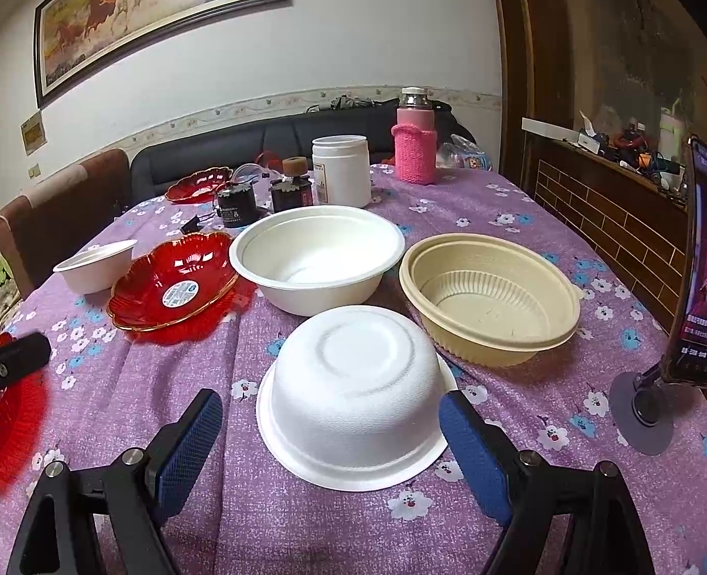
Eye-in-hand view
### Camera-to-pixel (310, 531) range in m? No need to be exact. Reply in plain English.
Pixel (310, 531) sits 0.12 m from the camera.

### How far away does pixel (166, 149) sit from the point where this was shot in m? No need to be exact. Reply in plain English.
In camera coordinates, pixel (166, 149) has a depth of 1.34 m.

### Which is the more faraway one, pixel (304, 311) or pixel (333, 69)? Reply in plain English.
When pixel (304, 311) and pixel (333, 69) are compared by camera distance, the farther is pixel (333, 69).

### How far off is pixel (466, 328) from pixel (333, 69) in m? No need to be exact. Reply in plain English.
Between pixel (333, 69) and pixel (466, 328), the distance is 1.71 m.

